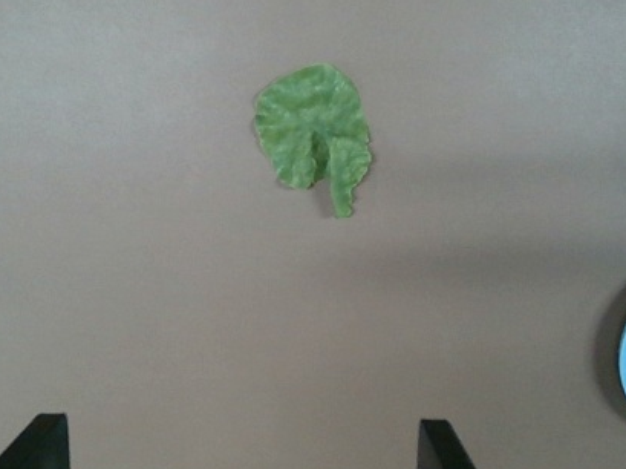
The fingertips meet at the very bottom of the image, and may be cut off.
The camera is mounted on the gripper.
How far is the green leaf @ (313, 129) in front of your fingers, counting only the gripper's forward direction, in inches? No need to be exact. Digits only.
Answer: 16
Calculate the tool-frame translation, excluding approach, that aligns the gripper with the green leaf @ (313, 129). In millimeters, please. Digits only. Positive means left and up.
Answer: (-39, 116)
